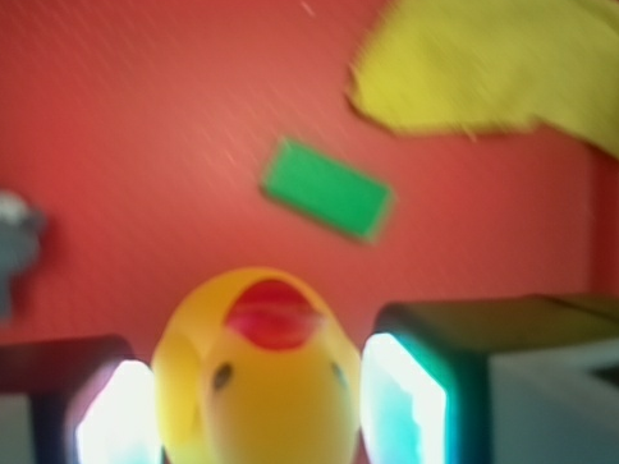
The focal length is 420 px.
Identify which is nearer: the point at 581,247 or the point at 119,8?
the point at 119,8

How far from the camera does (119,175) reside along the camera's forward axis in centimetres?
20.3

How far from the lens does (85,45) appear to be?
0.195m

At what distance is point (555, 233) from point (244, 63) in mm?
189

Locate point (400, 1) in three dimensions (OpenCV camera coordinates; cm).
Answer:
(4.6, -11.4, 20.7)

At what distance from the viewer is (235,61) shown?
20.6 centimetres

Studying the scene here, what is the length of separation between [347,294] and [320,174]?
6.5cm

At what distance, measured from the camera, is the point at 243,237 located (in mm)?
215

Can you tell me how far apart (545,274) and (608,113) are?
90mm

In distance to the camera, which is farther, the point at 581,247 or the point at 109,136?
the point at 581,247

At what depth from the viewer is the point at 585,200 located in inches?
9.39

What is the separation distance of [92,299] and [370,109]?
0.563 ft

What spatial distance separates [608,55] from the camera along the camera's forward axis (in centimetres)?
21.0

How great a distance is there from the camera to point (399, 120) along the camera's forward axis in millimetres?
215

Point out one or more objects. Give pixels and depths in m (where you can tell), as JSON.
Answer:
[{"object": "yellow duck", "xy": [257, 390]}, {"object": "red tray", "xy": [125, 69], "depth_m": 0.199}]

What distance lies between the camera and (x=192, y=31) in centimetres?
20.1

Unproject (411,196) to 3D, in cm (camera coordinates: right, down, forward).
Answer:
(5.3, -1.8, 22.4)
